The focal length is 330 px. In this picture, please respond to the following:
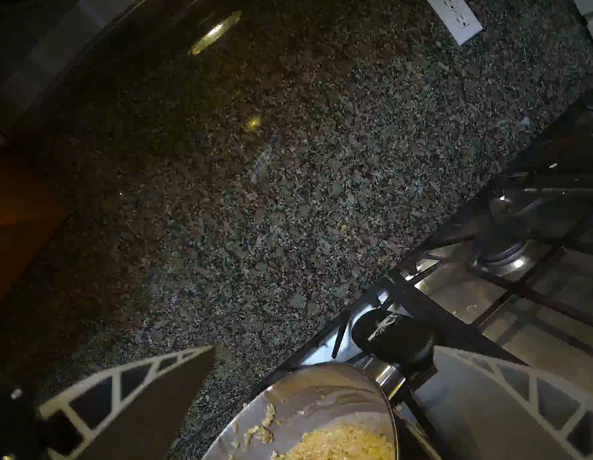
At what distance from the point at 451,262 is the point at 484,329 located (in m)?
0.153

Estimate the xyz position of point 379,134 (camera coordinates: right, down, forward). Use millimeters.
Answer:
(144, -170, 568)

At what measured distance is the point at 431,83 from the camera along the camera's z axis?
56.5cm

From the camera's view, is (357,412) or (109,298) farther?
(109,298)

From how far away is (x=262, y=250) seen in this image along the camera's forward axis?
0.573 meters

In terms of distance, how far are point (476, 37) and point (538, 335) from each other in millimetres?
561

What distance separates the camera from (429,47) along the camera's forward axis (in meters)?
0.556

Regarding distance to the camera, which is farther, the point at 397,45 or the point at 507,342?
the point at 397,45

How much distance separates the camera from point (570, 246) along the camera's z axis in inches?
11.66

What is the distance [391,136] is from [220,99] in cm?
29.7

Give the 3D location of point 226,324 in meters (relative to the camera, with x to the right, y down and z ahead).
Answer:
(-0.130, 0.170, 0.582)

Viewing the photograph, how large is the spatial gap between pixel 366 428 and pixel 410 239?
1.388 feet

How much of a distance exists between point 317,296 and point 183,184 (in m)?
0.302

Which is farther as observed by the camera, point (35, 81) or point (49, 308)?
point (49, 308)

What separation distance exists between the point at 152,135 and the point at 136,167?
0.195 feet

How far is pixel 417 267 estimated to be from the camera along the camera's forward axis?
19.09 inches

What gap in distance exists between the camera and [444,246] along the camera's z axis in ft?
1.583

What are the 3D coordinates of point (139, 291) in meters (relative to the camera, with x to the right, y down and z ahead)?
(-0.277, 0.105, 0.560)

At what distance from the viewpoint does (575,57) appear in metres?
0.583

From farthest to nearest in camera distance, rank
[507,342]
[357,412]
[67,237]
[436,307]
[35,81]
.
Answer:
[67,237]
[35,81]
[436,307]
[507,342]
[357,412]

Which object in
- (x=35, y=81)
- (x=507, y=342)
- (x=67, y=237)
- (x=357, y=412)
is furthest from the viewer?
(x=67, y=237)

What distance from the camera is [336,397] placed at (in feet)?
0.844

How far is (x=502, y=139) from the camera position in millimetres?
591
